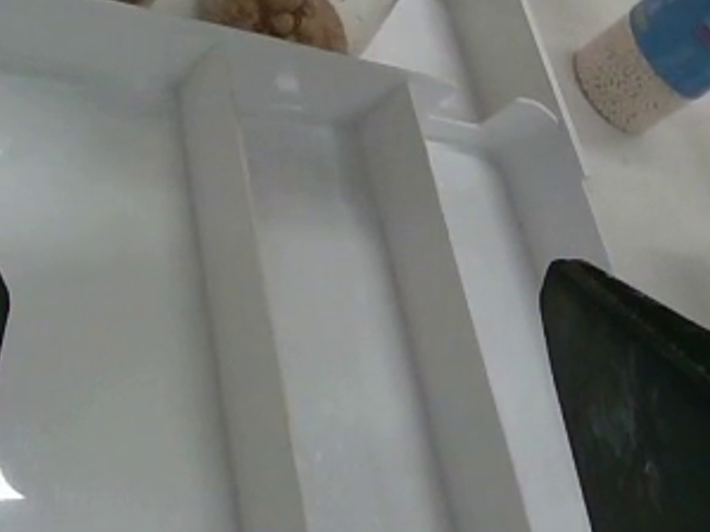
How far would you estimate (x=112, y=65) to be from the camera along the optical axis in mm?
293

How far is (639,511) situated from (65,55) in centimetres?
23.1

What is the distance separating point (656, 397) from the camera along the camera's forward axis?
10.4 cm

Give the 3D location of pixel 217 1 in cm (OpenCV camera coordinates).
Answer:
(-5.2, -10.1, 34.2)

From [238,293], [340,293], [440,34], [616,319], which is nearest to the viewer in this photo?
[616,319]

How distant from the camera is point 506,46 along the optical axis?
0.417 metres

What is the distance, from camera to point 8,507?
0.230m

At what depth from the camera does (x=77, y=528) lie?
239 millimetres

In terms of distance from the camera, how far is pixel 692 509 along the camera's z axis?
3.79 inches

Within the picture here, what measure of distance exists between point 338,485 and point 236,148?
4.28 inches

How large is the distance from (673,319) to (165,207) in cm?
20.9

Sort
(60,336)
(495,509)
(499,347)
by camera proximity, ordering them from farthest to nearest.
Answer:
(499,347)
(495,509)
(60,336)

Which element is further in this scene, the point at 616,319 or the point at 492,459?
the point at 492,459

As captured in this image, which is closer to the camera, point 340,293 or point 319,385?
point 319,385

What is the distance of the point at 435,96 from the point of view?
1.184 feet

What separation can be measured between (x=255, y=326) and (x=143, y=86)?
96 mm

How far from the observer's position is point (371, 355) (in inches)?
12.69

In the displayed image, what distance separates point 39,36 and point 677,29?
316 mm

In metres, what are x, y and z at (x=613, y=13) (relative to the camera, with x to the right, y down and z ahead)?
(0.158, -0.155, 0.563)

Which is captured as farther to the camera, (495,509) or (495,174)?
(495,174)

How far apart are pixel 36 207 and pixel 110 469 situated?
7.9cm

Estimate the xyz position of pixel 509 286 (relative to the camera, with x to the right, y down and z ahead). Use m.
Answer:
(0.062, 0.007, 0.381)

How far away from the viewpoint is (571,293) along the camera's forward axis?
0.137m
